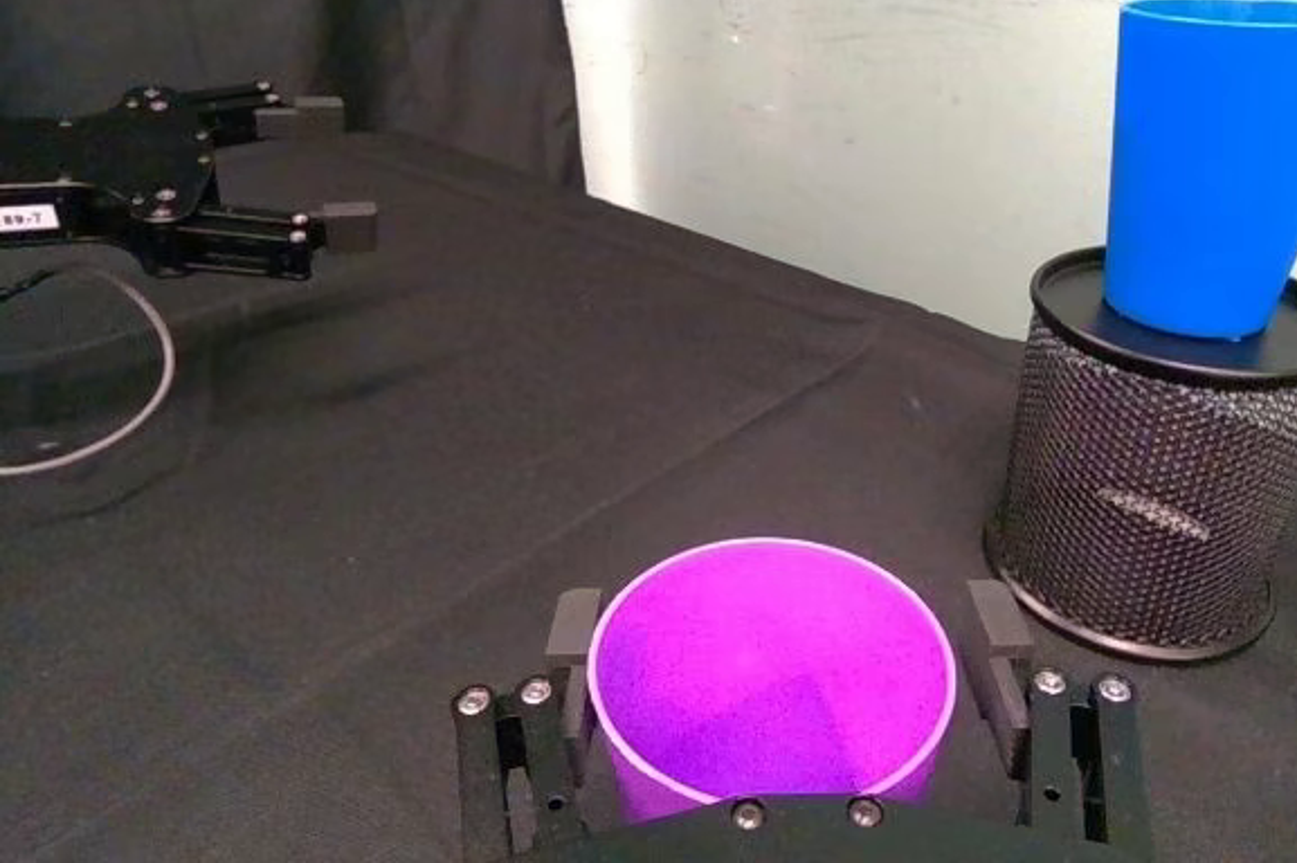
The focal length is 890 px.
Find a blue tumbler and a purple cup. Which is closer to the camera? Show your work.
Blue tumbler: at (1241, 97), depth ≈ 20.4 cm
Purple cup: at (767, 666), depth ≈ 17.0 cm
Depths: 17.0 < 20.4
Closer: purple cup
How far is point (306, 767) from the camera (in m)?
0.22
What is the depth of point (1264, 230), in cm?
21.9
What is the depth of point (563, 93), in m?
0.95
